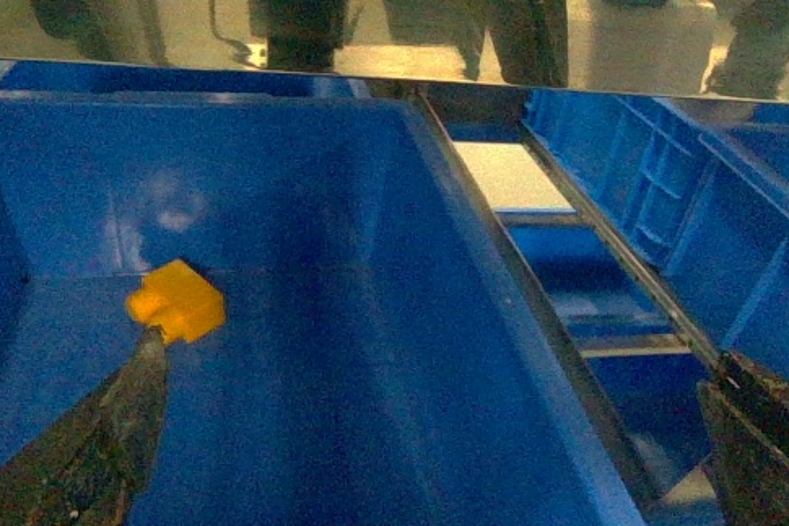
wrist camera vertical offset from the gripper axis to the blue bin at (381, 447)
306 mm down

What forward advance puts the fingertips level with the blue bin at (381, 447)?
Approximately 261 mm

